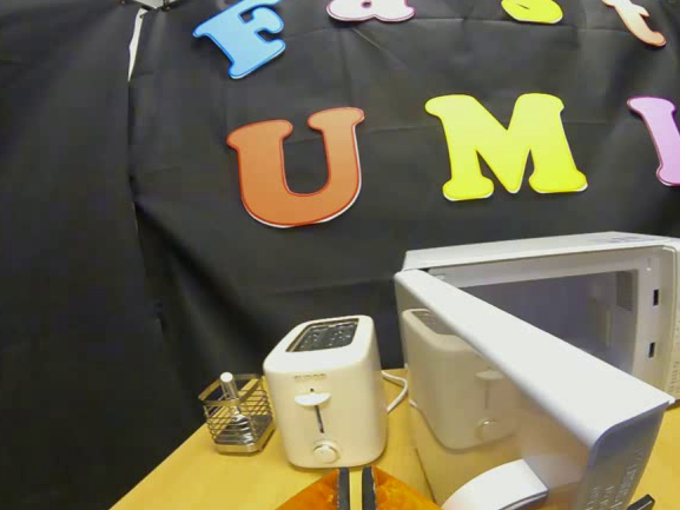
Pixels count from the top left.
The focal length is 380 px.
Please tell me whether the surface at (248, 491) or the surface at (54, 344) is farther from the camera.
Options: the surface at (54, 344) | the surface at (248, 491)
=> the surface at (54, 344)
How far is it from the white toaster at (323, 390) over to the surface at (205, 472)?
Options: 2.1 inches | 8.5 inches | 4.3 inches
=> 8.5 inches
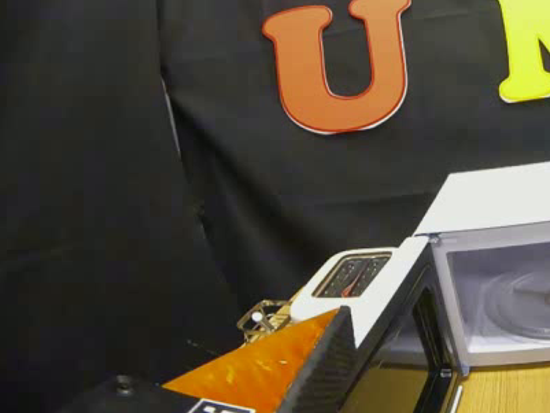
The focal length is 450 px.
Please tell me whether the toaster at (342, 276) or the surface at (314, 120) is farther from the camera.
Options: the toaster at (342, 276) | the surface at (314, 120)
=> the surface at (314, 120)
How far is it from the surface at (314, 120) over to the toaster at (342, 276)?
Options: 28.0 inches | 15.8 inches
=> 15.8 inches
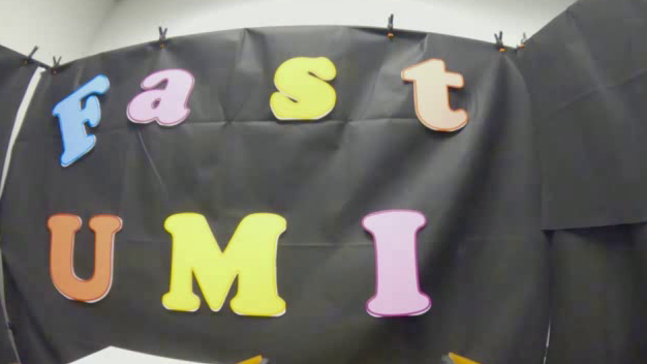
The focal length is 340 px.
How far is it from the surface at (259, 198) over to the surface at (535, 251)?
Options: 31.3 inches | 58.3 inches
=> 31.3 inches
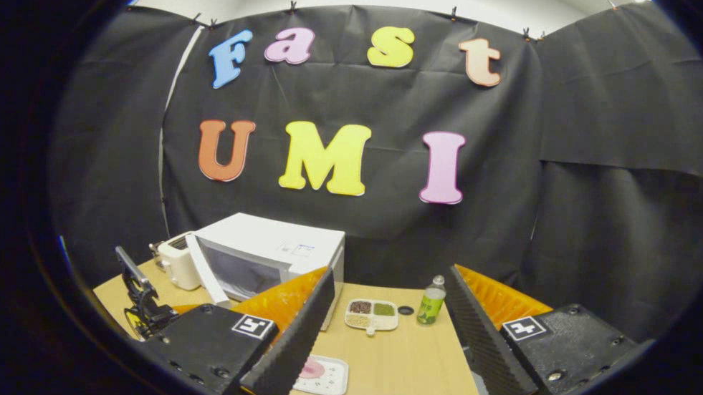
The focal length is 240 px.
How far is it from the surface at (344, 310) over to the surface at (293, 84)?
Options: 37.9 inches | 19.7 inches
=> 37.9 inches
